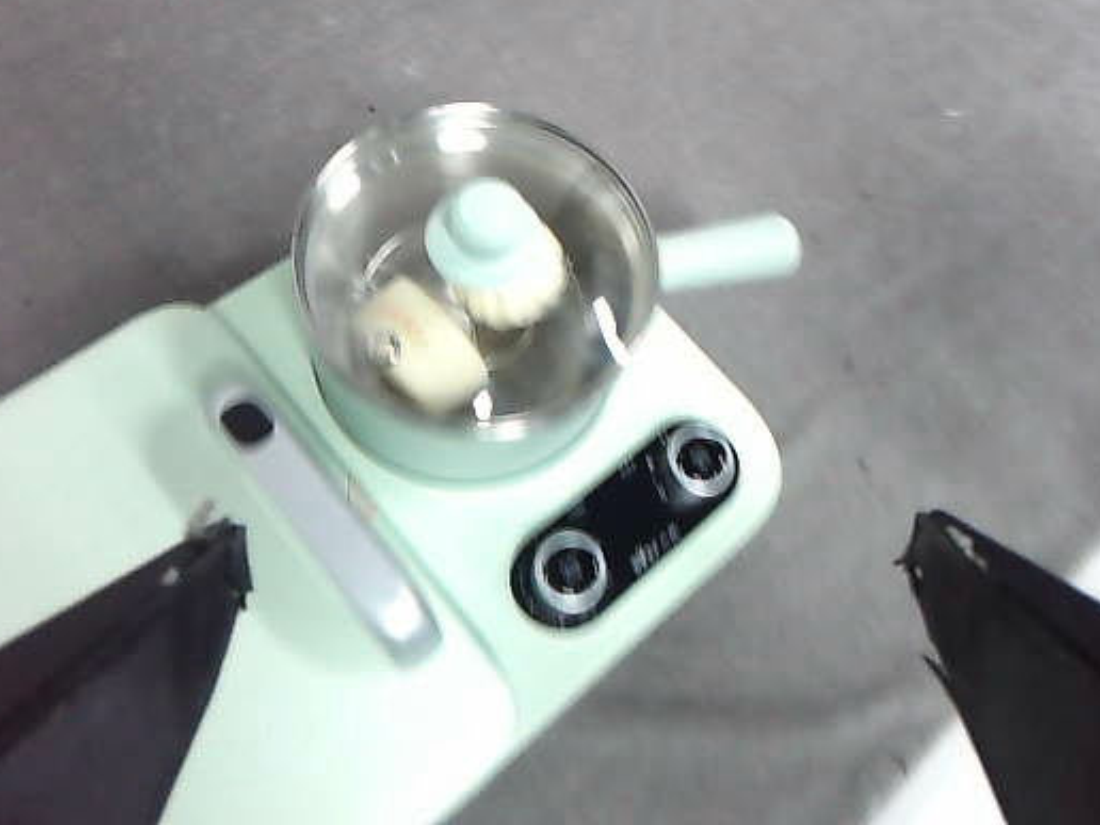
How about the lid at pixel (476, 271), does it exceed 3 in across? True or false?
True.
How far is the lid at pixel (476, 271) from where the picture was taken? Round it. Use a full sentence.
Relative to the camera, the lid at pixel (476, 271) sits at a depth of 15 in.
